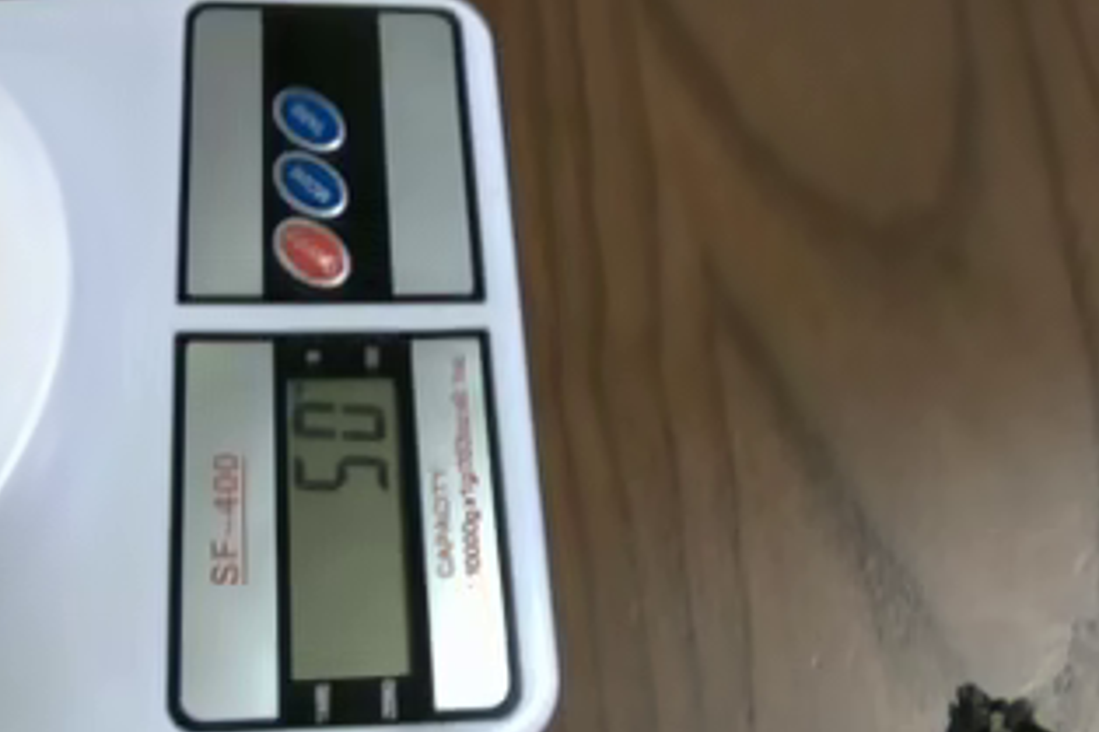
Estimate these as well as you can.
(1) When the display is moved to the scale at 183,562, is the motion up or down in the image?
Solution: Down
(2) In which horizontal direction must the scale at 183,562 be translated to be centred in the frame?
Solution: Right
(3) Is the display too wide for fingers limited to a 7.9 millimeters opening?
Solution: Yep
